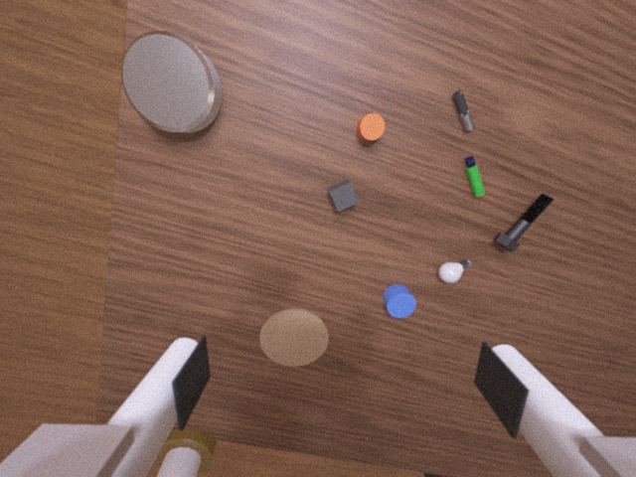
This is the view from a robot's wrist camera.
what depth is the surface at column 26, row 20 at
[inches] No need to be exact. 29 in
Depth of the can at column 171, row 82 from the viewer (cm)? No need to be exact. 26 cm
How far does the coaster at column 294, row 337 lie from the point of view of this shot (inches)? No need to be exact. 16 in
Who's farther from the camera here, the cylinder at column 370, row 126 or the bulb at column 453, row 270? the bulb
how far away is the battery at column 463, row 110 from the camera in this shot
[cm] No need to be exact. 30 cm
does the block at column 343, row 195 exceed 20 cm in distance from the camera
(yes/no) yes
